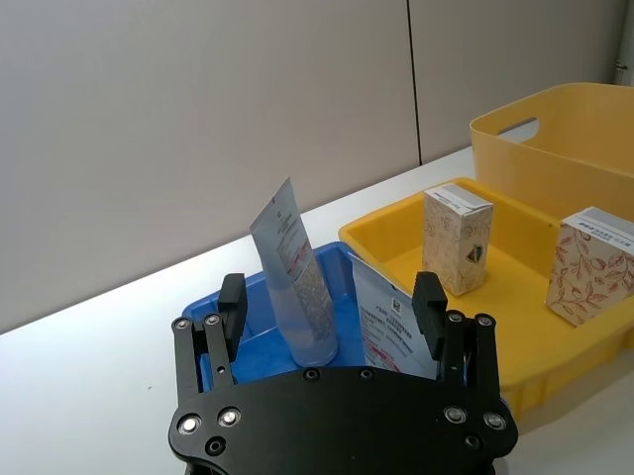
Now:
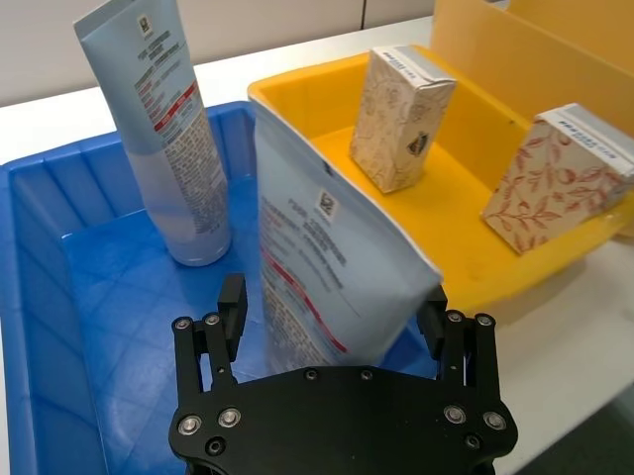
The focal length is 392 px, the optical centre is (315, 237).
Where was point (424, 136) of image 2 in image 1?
[478, 247]
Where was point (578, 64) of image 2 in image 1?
[593, 174]
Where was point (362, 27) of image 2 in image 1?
[420, 163]
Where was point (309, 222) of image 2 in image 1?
[389, 317]
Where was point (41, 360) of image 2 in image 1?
hidden
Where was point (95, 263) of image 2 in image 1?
[241, 371]
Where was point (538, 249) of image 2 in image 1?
[583, 326]
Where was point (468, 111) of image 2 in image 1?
[514, 221]
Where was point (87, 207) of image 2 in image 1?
hidden
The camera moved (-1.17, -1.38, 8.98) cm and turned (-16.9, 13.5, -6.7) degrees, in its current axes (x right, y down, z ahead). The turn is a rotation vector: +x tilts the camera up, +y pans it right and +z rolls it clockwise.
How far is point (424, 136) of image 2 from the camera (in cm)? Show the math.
Same point in image 1: (478, 247)
Lens distortion: small
Without the rotation = (478, 247) rotated by (16.9, -13.5, 6.7) degrees = (385, 145)
Parallax in x = 385 − 424 = -39 px
Pixels from centre = 385 − 315 = 70 px
Depth = (focal length × move right − pixels from centre × move ahead) / parallax = (392 × (-1.17) − 70 × 8.98) / (-39) = (-458.64 − 628.6) / (-39) = -1087.24 / (-39) = 27.9 cm
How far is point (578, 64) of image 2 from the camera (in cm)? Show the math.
Same point in image 1: (593, 174)
Lens distortion: small
Without the rotation = (593, 174) rotated by (16.9, -13.5, 6.7) degrees = (498, 90)
Parallax in x = 498 − 578 = -80 px
Pixels from centre = 498 − 315 = 183 px
Depth = (focal length × move right − pixels from centre × move ahead) / parallax = (392 × (-1.17) − 183 × 8.98) / (-80) = (-458.64 − 1643.34) / (-80) = -2101.98 / (-80) = 26.3 cm
